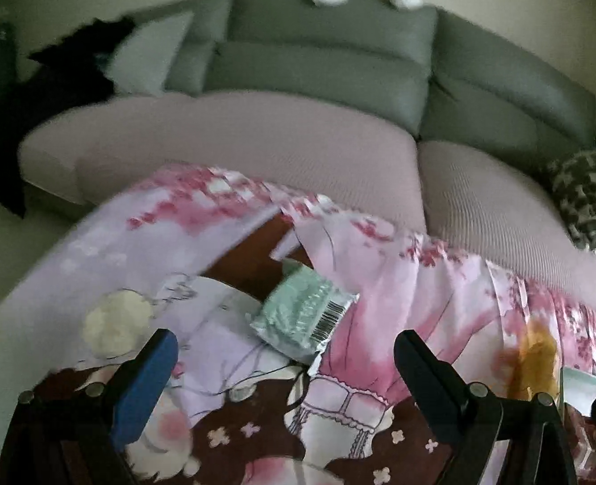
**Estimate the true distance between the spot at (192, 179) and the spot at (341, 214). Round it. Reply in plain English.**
Straight-line distance, the spot at (192, 179) to the spot at (341, 214): 8 in.

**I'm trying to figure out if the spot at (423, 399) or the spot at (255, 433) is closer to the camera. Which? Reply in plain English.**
Looking at the spot at (423, 399) and the spot at (255, 433), the camera sits closer to the spot at (423, 399).

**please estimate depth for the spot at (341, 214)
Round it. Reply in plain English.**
From the viewpoint of this photo, the spot at (341, 214) is 12 in away.

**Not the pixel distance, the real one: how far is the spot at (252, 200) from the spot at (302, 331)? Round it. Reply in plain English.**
The Euclidean distance from the spot at (252, 200) to the spot at (302, 331) measures 7 in.

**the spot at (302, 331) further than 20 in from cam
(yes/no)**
no

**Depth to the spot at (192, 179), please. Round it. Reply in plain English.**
Measured from the camera, the spot at (192, 179) is 13 in away.

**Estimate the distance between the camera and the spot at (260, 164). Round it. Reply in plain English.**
In this image, the depth of the spot at (260, 164) is roughly 16 in.

